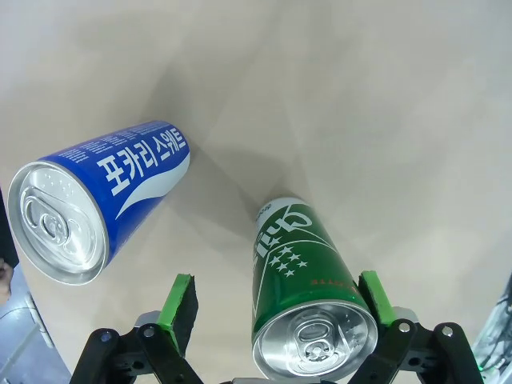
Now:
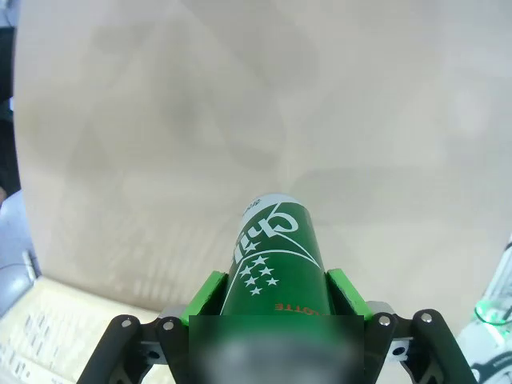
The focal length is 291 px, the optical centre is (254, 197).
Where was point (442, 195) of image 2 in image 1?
hidden
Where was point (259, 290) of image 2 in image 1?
on the gripper
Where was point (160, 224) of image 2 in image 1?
hidden
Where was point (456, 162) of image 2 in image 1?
[428, 314]
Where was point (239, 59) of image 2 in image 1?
[239, 273]
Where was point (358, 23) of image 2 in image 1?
[353, 233]
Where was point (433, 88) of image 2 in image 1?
[415, 271]
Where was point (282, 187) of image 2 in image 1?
hidden
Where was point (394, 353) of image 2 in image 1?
on the gripper
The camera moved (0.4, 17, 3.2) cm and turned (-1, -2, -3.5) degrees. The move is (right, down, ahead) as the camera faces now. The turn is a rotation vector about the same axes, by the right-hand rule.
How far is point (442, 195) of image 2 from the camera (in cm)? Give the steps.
Same point in image 1: hidden, so can't triangulate
Depth by eye ≈ 24.0 cm
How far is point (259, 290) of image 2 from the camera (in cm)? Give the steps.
Same point in image 1: it moves with the camera, so can't triangulate
Depth by eye ≈ 10.3 cm
